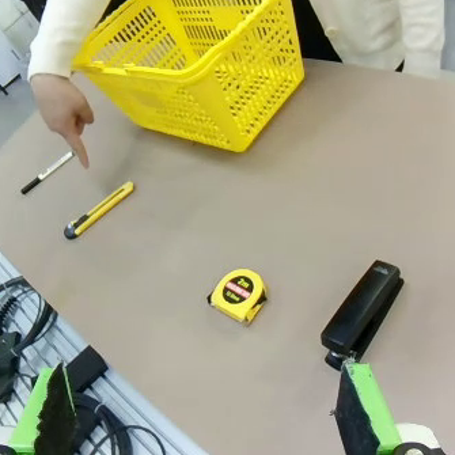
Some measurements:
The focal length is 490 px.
Question: Longest side of the black stapler at (348,336) — how long?
Answer: ~0.118 m

